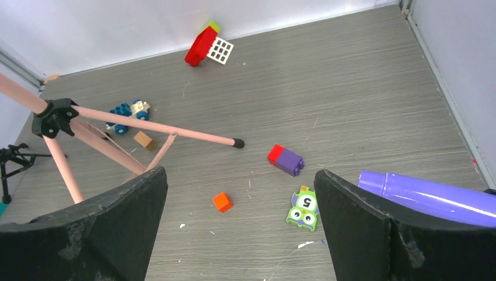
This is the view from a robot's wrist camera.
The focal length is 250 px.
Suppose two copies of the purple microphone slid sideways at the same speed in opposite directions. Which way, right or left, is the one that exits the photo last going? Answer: Left.
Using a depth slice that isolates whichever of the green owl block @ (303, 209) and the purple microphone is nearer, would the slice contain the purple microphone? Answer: Yes.
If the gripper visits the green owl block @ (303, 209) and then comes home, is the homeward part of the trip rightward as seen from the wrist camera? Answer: No.
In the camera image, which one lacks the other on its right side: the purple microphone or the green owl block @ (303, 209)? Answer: The purple microphone.
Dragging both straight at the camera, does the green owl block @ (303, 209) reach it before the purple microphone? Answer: No.
